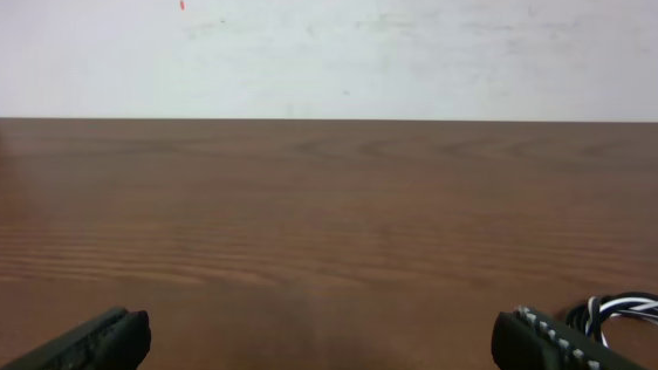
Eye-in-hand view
Which one's further back, the spot at pixel (190, 82) or the spot at pixel (39, 362)? Answer: The spot at pixel (190, 82).
Less than 130mm from the camera: is that where the spot at pixel (185, 316) is? Answer: No.
So how far away from us is the spot at pixel (253, 81) in this picture? No need to be exact. Answer: 581mm.
camera to the spot at pixel (379, 121) distance pls
No need to be exact. Answer: 611mm.
depth from camera for the spot at pixel (528, 248)
No need to be exact. Answer: 357mm.
